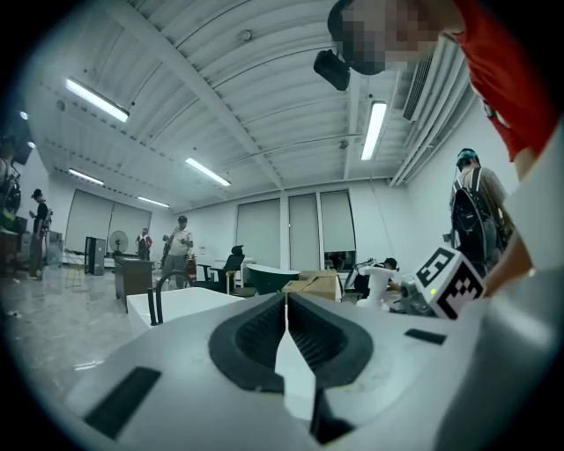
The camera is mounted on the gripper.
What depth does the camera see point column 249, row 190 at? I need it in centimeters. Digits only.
392.6

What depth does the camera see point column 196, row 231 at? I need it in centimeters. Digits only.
456.4

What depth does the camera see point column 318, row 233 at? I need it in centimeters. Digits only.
334.7

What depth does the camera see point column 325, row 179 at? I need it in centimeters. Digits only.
327.8

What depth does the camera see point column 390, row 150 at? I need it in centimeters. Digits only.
210.6

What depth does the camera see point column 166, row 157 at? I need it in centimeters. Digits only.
220.2

